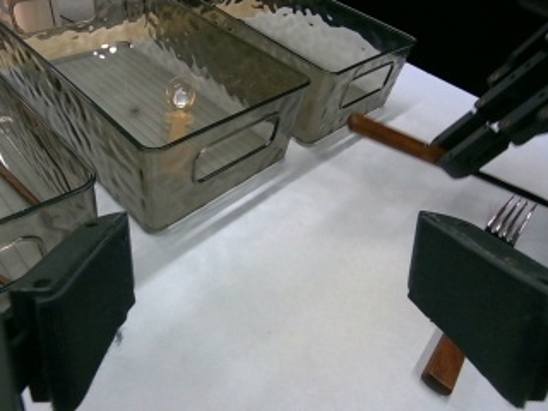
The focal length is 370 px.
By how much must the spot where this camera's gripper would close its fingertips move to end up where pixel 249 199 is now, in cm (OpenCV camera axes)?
(-2.0, -1.2, 18.1)

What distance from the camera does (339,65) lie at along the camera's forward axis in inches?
18.17

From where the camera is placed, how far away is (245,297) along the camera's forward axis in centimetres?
23.6

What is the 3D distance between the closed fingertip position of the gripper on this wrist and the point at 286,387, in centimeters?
12.8

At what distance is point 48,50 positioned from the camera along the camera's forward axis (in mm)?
364

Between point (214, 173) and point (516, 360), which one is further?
point (214, 173)

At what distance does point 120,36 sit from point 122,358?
366mm

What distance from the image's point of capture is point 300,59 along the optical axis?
0.309 m

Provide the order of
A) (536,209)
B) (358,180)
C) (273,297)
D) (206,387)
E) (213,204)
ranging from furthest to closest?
(536,209)
(358,180)
(213,204)
(273,297)
(206,387)

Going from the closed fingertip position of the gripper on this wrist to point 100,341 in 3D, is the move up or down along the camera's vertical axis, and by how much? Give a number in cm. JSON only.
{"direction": "down", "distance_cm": 2.2}

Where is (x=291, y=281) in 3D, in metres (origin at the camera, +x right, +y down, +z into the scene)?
(0.011, 0.051, 0.251)

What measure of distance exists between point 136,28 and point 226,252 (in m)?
0.306

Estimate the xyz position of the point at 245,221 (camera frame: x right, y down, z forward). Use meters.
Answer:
(-0.022, 0.012, 0.278)

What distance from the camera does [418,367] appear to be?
9.03 inches

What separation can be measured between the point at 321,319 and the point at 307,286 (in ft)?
0.077

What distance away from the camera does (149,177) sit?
0.212m

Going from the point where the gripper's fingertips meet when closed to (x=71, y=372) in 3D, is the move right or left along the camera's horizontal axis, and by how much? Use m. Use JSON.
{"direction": "left", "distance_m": 0.037}

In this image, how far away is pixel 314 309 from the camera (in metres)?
0.240

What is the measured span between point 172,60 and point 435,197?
29.9 centimetres

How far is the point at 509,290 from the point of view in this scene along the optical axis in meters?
0.071

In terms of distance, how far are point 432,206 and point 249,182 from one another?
16.2cm

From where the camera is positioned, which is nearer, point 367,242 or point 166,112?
point 367,242

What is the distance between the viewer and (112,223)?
0.087 meters

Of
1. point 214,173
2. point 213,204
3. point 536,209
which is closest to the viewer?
point 214,173

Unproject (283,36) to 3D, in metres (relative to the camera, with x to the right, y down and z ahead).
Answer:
(0.012, -0.226, 0.499)

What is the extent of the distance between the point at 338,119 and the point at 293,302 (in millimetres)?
202

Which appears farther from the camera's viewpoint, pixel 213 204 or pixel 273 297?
pixel 213 204
